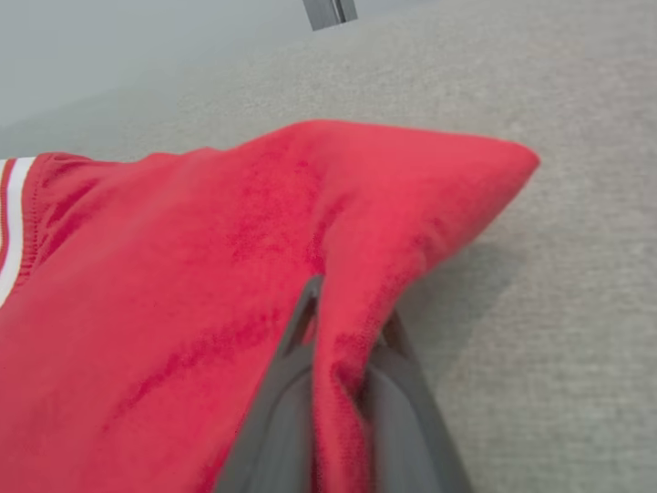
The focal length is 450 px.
Query: Quick one: pixel column 557, row 318 nearer the lens than pixel column 109, row 77? Return a boolean.
Result: True
Query: In the actual world, pixel column 109, row 77 is how far from pixel column 293, row 251, in cm?
Result: 76.8 cm.
Query: How far away from the viewer does pixel column 586, row 220 sit, in cm?
Result: 13.5 cm.
Query: Please report the distance between the lens and pixel column 598, row 398. I need it in cm.
Result: 10.3 cm.
Query: Along the viewing direction, how far away is pixel column 293, row 251, in cm?
Result: 12.7 cm.
